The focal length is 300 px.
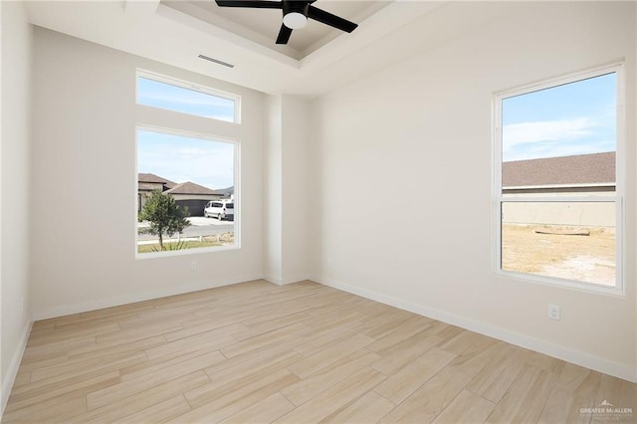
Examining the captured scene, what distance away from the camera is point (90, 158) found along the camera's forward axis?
11.4 feet

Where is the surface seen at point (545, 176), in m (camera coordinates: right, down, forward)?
(2.00, -0.31, 2.67)

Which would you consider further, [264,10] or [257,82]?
[257,82]

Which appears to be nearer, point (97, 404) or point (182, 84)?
point (97, 404)

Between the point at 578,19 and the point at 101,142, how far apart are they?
4.78 m

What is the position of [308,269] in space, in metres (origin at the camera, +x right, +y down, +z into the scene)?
(-0.17, 0.95, 5.06)

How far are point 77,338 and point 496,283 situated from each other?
12.9ft

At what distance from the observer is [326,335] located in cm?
290

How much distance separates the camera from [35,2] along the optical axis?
103 inches

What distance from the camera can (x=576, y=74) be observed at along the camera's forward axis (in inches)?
97.0

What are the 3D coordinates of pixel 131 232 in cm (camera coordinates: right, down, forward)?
(-232, 25, 377)

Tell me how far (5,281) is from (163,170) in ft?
7.76

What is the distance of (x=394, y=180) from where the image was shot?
3764 mm

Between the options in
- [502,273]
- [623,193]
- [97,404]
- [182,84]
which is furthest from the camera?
[182,84]

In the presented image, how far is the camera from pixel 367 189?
162 inches

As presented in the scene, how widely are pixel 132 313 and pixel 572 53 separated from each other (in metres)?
4.91

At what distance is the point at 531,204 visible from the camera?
275 cm

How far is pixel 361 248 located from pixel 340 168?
3.99ft

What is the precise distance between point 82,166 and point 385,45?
11.9ft

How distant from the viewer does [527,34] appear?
2.66m

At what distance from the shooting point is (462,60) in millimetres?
3113

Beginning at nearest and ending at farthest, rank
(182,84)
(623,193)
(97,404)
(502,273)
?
(97,404)
(623,193)
(502,273)
(182,84)
